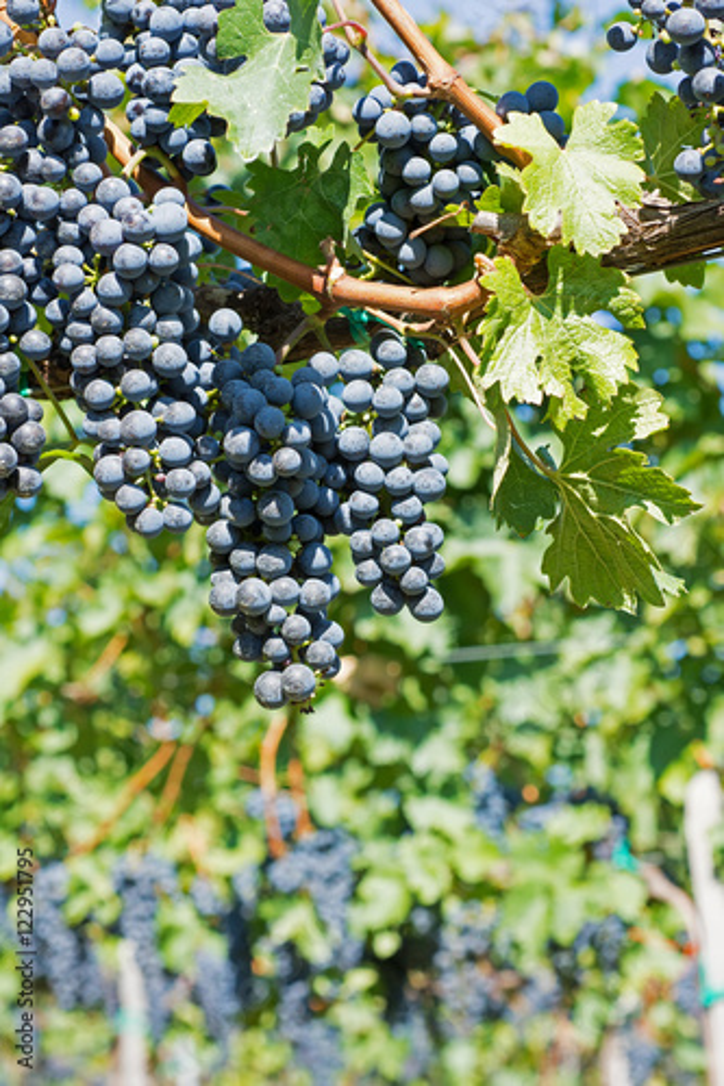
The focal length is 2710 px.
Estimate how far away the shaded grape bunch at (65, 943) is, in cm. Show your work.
Edges: (40, 868), (86, 1008)
Physical size ~ 29.8 cm
Size in the image = sqrt((86 - 40)**2 + (1008 - 868)**2) = 147 px
Distance from the camera = focal length * physical size / size in the image = 2710 * 29.8 / 147 = 549.4 cm
